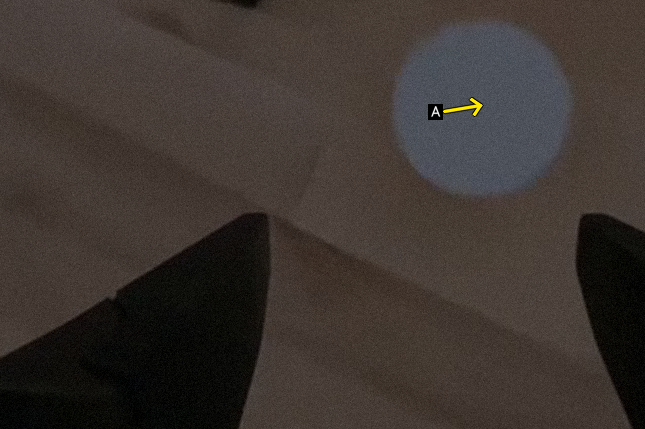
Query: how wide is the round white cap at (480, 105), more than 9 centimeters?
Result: no
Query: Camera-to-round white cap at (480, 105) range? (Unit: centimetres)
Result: about 16.6 centimeters
